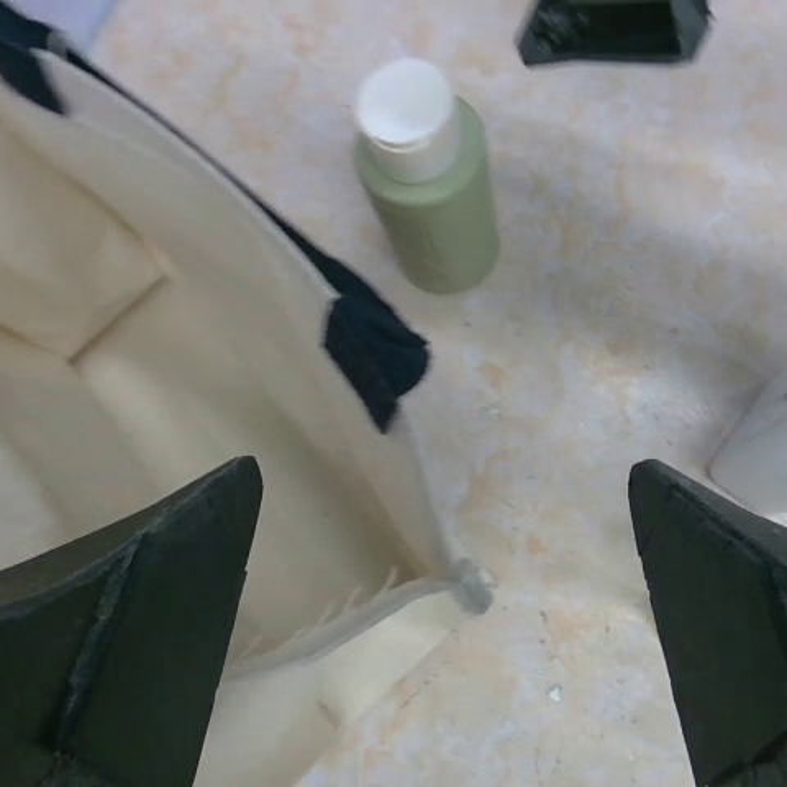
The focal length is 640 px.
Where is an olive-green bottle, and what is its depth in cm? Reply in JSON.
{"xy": [420, 154], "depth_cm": 30.0}
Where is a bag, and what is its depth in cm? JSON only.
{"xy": [125, 328], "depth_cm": 46.4}
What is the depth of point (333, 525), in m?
0.411
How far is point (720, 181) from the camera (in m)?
0.430
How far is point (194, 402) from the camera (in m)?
0.444
